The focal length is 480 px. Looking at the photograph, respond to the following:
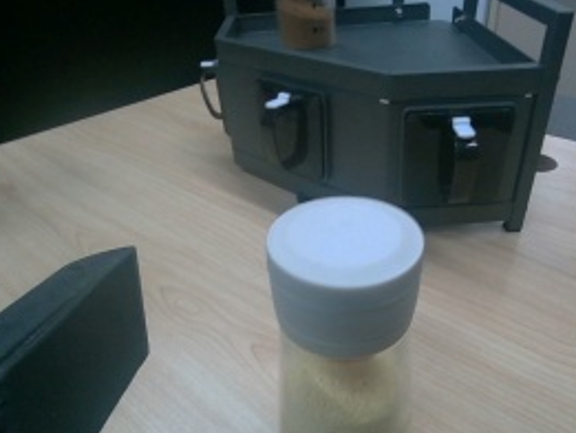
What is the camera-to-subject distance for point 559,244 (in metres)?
0.420

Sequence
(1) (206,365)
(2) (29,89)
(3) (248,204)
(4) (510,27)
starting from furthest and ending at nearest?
(4) (510,27) > (2) (29,89) > (3) (248,204) > (1) (206,365)

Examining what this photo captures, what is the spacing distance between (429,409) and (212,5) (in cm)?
112.4

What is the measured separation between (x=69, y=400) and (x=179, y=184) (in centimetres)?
50.2

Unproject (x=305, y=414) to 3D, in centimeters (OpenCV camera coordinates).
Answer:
(0.8, 9.0, 21.6)

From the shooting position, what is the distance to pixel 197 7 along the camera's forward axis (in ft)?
3.774

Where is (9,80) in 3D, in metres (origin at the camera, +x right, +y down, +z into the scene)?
(-0.467, -0.229, 0.860)

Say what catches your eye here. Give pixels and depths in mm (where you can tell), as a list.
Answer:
- white lid (343, 352): 190 mm
- dark rack (385, 98)

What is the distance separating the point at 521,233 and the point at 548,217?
44 mm

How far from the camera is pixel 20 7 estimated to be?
2.826ft

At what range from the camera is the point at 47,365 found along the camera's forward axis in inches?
2.62

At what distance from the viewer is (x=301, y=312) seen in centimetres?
18.5

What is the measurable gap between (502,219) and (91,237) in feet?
1.272

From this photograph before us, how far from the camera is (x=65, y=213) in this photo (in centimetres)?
51.9

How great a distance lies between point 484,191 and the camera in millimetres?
405

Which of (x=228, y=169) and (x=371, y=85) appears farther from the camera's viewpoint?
(x=228, y=169)

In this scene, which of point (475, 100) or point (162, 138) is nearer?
point (475, 100)

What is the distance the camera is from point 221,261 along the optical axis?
436 mm
